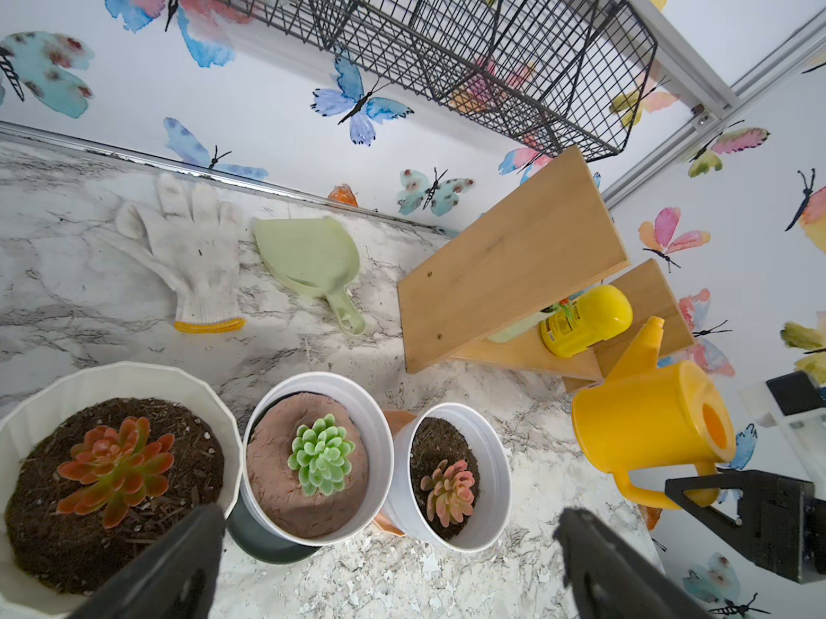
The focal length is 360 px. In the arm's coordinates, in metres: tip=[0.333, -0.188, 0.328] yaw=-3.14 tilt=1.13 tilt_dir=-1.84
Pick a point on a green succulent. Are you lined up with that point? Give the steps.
Green succulent: pixel (320, 446)
Spot straight below the gripper: (217, 564)
Gap right in the picture ≈ 0.044 m
Gap up in the picture ≈ 0.075 m
Picture right, in the arm's axes = (cos(yaw), sin(yaw)) = (cos(-3.14), sin(-3.14)) = (-1.000, -0.002)
Picture up, in the arm's axes = (-sin(yaw), cos(yaw)) = (0.002, -1.000)
Move = gap right × picture right + gap up × picture up = 0.044 × (-1.000, -0.002) + 0.075 × (0.002, -1.000) = (-0.044, -0.075) m
New position = tip + move = (0.333, -0.188) + (-0.044, -0.075) = (0.289, -0.263) m
Distance to move = √((-0.044)² + (-0.075)²) = 0.087 m
Lined up (within 0.02 m)? 0.087 ≥ 0.02, so no
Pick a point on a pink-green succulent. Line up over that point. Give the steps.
Pink-green succulent: pixel (451, 497)
Spot straight below the gripper: (217, 564)
Gap right in the picture ≈ 0.191 m
Gap up in the picture ≈ 0.053 m
Picture right, in the arm's axes = (cos(yaw), sin(yaw)) = (cos(-3.14), sin(-3.14)) = (-1.000, -0.002)
Picture up, in the arm's axes = (-sin(yaw), cos(yaw)) = (0.002, -1.000)
Move = gap right × picture right + gap up × picture up = 0.191 × (-1.000, -0.002) + 0.053 × (0.002, -1.000) = (-0.191, -0.053) m
New position = tip + move = (0.333, -0.188) + (-0.191, -0.053) = (0.142, -0.241) m
Distance to move = √((-0.191)² + (-0.053)²) = 0.198 m
Already lined up (within 0.02 m)? 0.198 ≥ 0.02, so no
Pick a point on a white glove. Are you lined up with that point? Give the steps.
White glove: pixel (182, 241)
Spot straight below the gripper: (217, 564)
Gap right in the picture ≈ -0.120 m
Gap up in the picture ≈ 0.301 m
Picture right, in the arm's axes = (cos(yaw), sin(yaw)) = (cos(-3.14), sin(-3.14)) = (-1.000, -0.002)
Picture up, in the arm's axes = (-sin(yaw), cos(yaw)) = (0.002, -1.000)
Move = gap right × picture right + gap up × picture up = -0.120 × (-1.000, -0.002) + 0.301 × (0.002, -1.000) = (0.121, -0.301) m
New position = tip + move = (0.333, -0.188) + (0.121, -0.301) = (0.454, -0.489) m
Distance to move = √(0.121² + (-0.301)²) = 0.324 m
Lined up (within 0.02 m)? 0.324 ≥ 0.02, so no
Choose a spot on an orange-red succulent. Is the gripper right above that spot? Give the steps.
Orange-red succulent: pixel (122, 466)
Spot straight below the gripper: (217, 564)
Gap right in the picture ≈ -0.086 m
Gap up in the picture ≈ 0.047 m
Picture right, in the arm's axes = (cos(yaw), sin(yaw)) = (cos(-3.14), sin(-3.14)) = (-1.000, -0.002)
Picture up, in the arm's axes = (-sin(yaw), cos(yaw)) = (0.002, -1.000)
Move = gap right × picture right + gap up × picture up = -0.086 × (-1.000, -0.002) + 0.047 × (0.002, -1.000) = (0.086, -0.047) m
New position = tip + move = (0.333, -0.188) + (0.086, -0.047) = (0.419, -0.235) m
Distance to move = √(0.086² + (-0.047)²) = 0.098 m
Lined up (within 0.02 m)? 0.098 ≥ 0.02, so no
